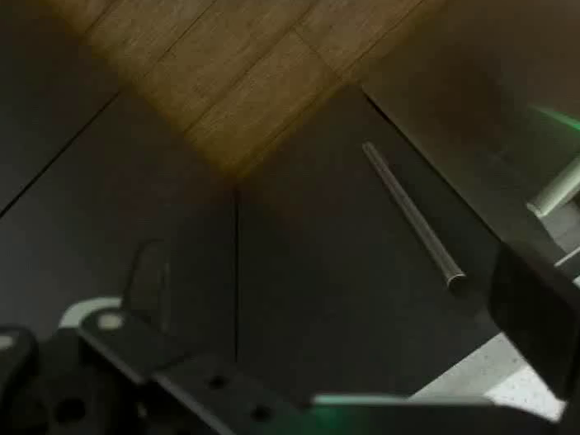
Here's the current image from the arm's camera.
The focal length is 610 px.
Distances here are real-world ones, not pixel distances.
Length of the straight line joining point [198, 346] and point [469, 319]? 12 inches.
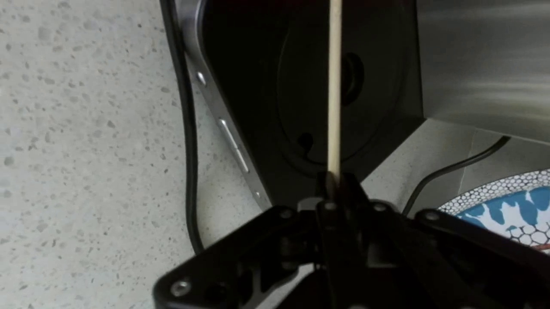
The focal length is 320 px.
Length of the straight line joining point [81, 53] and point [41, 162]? 2 inches.
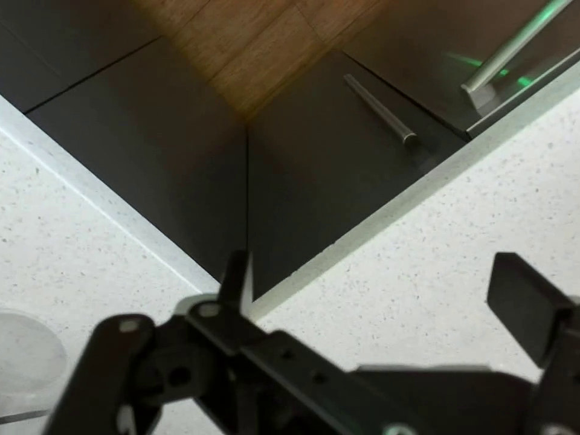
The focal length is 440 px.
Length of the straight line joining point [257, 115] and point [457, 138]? 36 inches.
